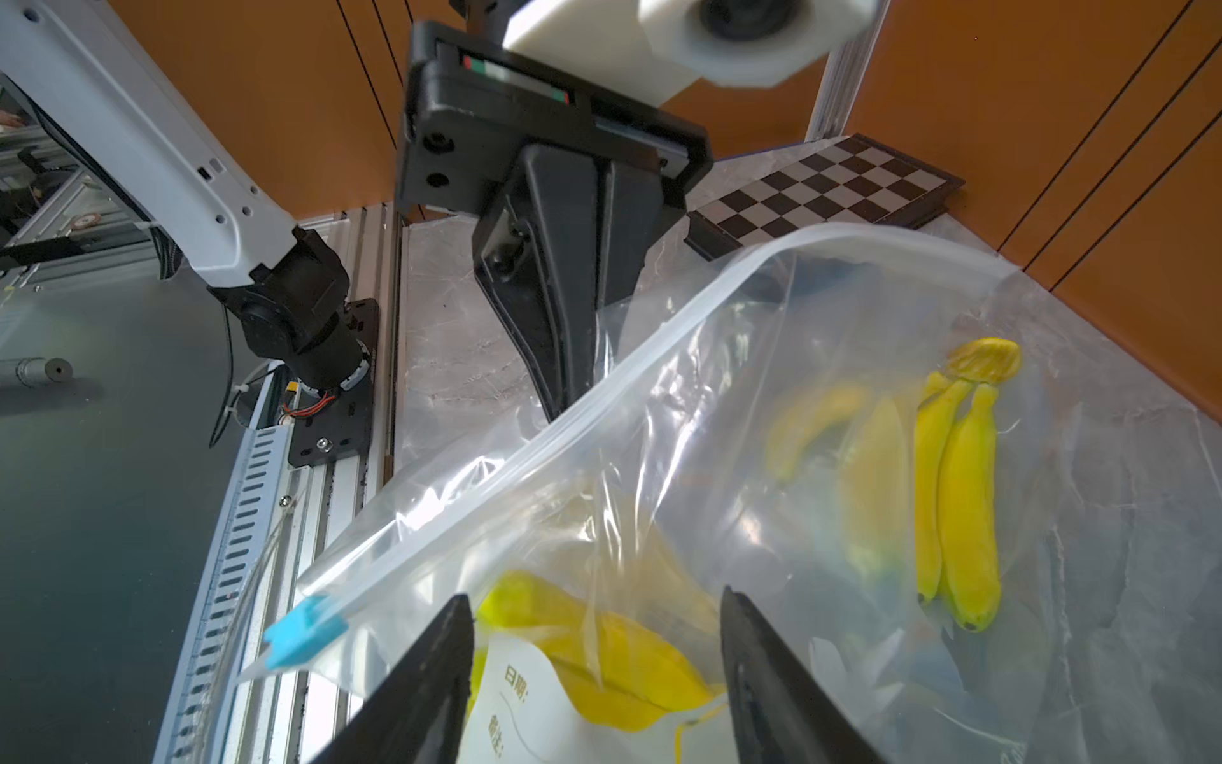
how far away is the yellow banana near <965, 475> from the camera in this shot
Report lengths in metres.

It's 0.322 metres away.

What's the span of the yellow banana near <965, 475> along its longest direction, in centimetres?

Around 14.7 centimetres long.

